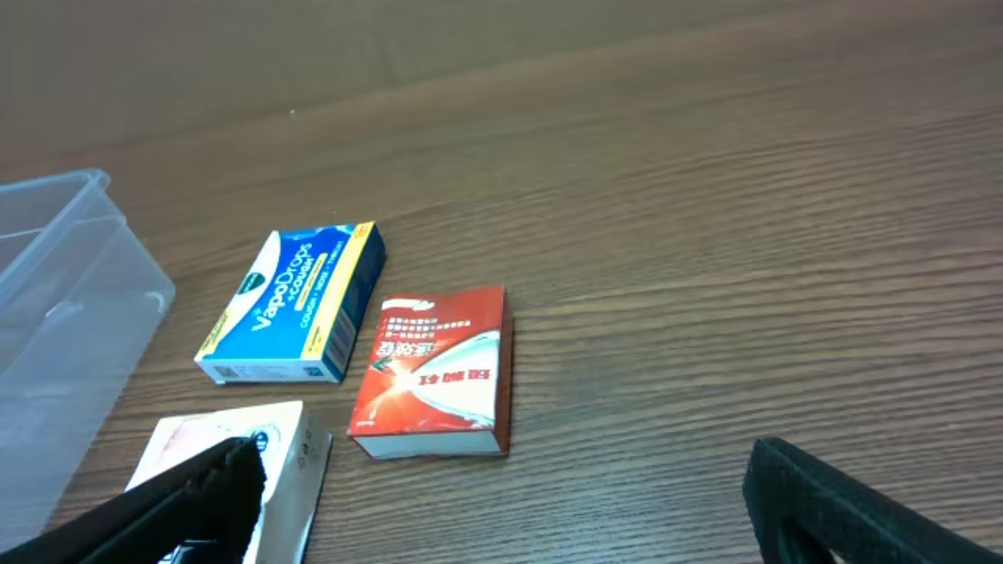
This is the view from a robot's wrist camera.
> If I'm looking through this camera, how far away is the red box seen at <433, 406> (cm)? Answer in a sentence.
The red box seen at <433, 406> appears at a camera distance of 23.7 cm.
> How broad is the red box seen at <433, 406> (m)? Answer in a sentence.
A grasp on the red box seen at <433, 406> requires a jaw opening of about 0.073 m.
